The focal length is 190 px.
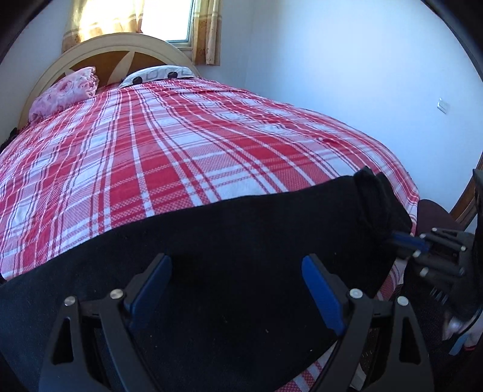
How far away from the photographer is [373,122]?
0.915m

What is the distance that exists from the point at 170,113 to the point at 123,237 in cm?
41.1

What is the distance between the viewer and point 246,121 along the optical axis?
0.416 metres

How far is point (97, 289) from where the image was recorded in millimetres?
93

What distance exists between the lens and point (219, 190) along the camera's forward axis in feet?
0.591

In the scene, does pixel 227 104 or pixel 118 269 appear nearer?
pixel 118 269

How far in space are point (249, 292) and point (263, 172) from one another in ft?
0.458

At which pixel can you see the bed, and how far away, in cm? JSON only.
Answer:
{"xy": [169, 150], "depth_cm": 24.5}

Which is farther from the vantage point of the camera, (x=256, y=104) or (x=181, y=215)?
(x=256, y=104)

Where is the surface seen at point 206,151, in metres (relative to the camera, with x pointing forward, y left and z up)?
(0.240, 0.041, 0.073)

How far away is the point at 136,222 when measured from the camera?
13.0 cm

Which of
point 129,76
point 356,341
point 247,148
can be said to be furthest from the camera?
point 129,76

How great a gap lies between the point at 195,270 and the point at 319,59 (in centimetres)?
170.1

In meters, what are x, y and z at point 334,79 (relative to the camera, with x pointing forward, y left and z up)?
(1.033, -0.751, 0.979)

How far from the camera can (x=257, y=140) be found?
286 mm

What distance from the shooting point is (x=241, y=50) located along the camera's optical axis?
1489 mm

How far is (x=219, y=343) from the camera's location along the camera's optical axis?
0.295 ft

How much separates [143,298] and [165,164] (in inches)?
6.88
